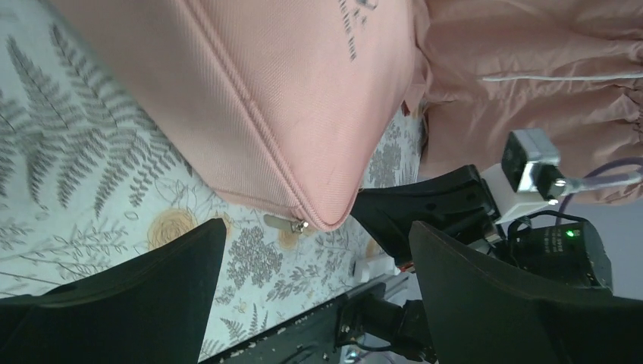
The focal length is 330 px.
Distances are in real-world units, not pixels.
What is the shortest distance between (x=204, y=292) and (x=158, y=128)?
0.447 ft

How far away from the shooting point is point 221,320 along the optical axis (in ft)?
0.95

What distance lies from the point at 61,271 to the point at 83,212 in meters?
0.03

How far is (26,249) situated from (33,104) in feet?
0.24

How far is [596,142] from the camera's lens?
0.55 metres

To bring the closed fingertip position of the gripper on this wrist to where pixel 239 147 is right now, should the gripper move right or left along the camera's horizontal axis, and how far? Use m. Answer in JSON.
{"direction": "left", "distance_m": 0.044}

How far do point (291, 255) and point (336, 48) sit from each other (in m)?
0.25

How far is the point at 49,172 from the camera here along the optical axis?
0.549ft

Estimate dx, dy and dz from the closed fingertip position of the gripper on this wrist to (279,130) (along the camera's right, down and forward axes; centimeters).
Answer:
(-2.0, -4.8, 2.0)

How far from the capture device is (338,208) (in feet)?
0.77

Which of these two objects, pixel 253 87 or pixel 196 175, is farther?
pixel 196 175

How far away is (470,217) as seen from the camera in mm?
269

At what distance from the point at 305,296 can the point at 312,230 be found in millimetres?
86

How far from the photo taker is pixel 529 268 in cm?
28.4

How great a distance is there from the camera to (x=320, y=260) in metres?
0.43

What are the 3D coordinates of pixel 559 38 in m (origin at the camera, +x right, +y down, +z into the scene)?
(0.364, -0.227, 0.496)

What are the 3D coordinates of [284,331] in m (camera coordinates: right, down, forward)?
(-0.045, 0.171, 0.381)

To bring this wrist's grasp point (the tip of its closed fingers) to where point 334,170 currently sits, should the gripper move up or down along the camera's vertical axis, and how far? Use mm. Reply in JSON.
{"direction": "up", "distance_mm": 29}

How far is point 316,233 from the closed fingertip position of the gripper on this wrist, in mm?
267

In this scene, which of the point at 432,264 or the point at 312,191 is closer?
the point at 432,264

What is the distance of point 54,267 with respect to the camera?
0.17 metres

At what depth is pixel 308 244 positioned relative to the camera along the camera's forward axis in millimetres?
399

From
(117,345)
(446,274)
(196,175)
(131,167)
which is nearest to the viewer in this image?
(117,345)

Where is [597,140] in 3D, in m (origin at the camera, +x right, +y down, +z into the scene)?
(0.467, -0.076, 0.548)

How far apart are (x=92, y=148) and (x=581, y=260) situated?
35.9 cm

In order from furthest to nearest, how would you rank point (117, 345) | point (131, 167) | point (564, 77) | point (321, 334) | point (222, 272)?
point (564, 77) → point (321, 334) → point (222, 272) → point (131, 167) → point (117, 345)

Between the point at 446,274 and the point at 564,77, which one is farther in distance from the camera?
the point at 564,77
